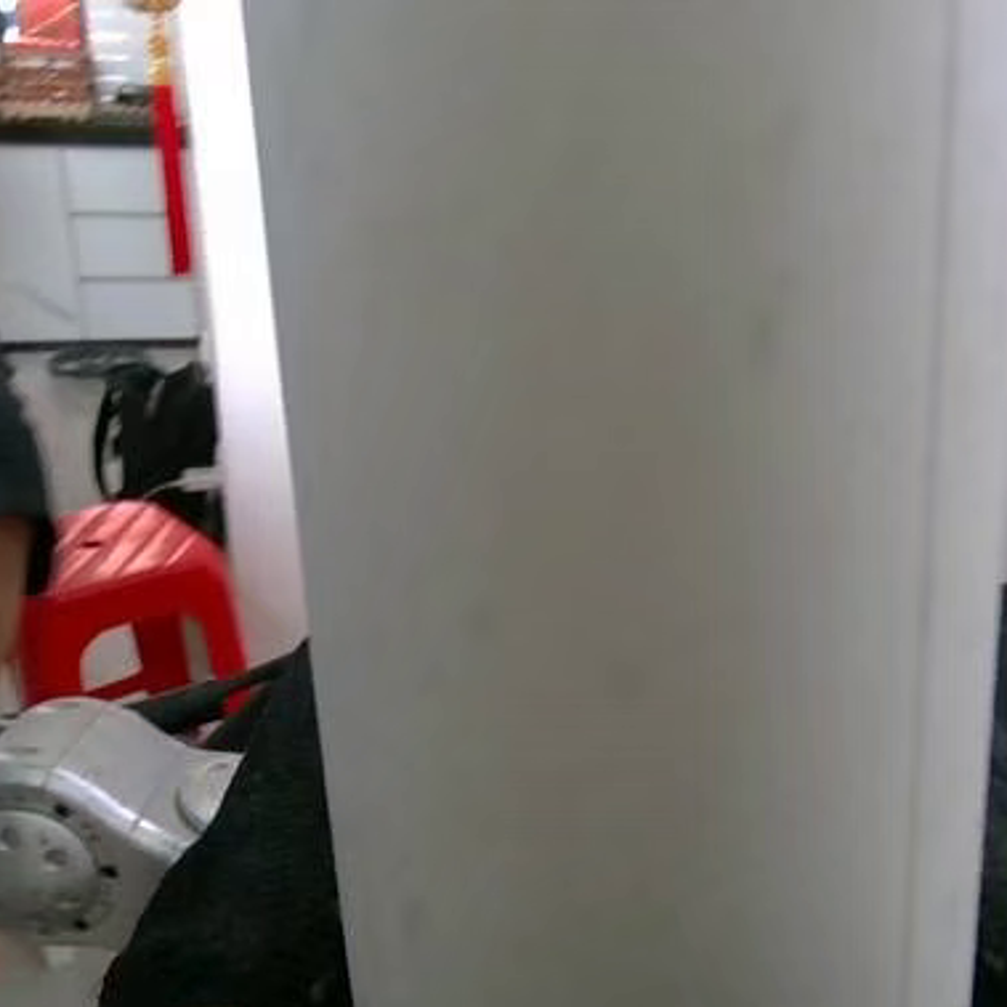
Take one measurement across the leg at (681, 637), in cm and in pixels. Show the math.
True span ≈ 4.1 cm
Edges: (314, 637), (995, 637)
Span in pixels = 995 - 314 = 681 px
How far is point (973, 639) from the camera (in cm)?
6.3
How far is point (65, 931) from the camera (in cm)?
25.2
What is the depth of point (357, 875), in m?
0.061
